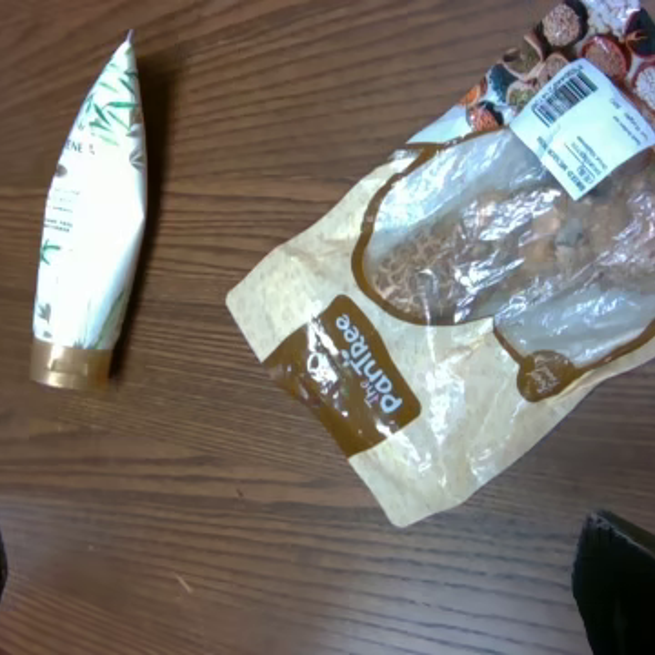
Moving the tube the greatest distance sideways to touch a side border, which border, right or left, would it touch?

right

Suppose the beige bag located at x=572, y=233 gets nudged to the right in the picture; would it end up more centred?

no

